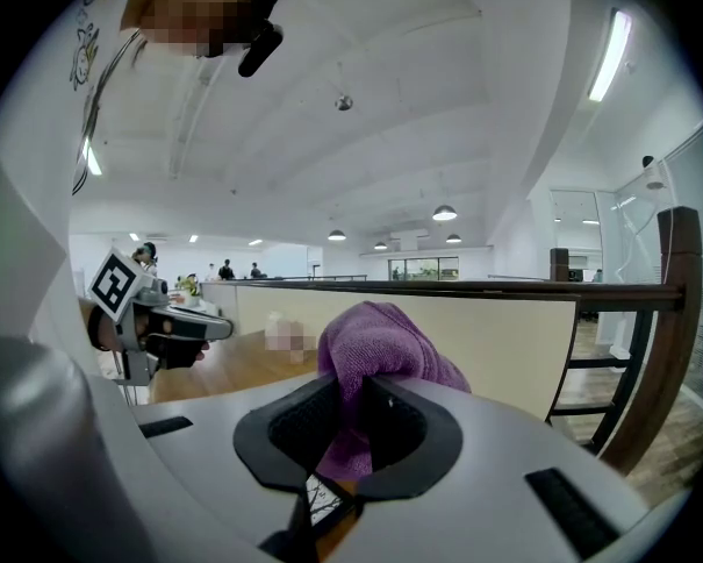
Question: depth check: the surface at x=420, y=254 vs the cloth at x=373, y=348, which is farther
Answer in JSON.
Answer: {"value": "surface at x=420, y=254"}

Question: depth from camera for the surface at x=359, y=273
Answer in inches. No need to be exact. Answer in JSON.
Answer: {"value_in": 246}

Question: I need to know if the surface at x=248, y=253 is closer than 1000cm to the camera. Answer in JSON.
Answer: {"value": true}

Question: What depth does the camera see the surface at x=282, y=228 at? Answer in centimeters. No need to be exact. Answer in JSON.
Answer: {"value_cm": 522}

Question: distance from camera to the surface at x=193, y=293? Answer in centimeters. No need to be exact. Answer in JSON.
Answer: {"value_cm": 164}

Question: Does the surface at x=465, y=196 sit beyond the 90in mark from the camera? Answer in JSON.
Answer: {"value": true}

